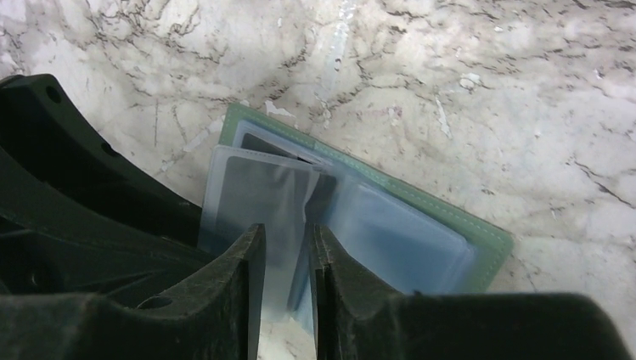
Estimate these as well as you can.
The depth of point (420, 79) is 163 millimeters.
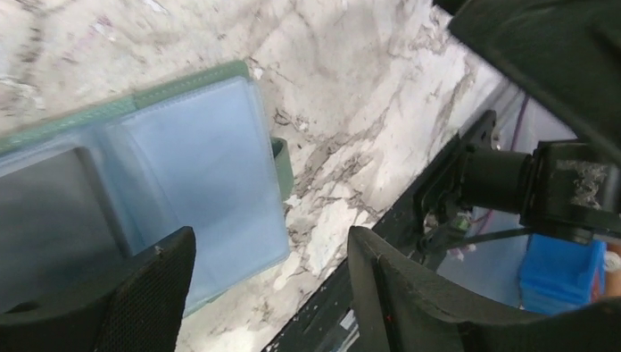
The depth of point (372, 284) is 111 millimeters.
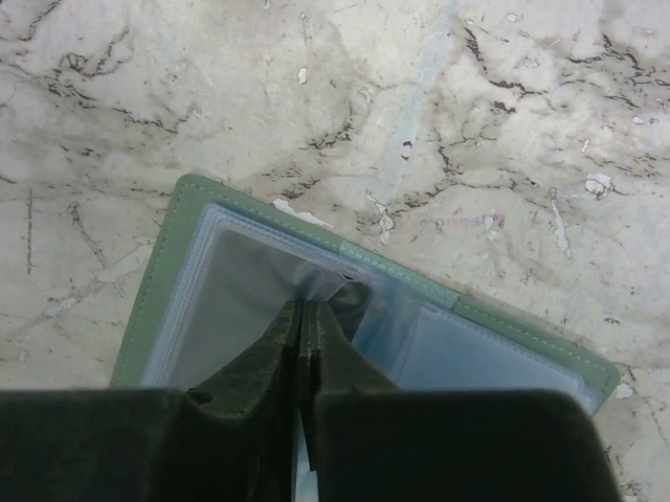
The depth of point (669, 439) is 161 millimeters.
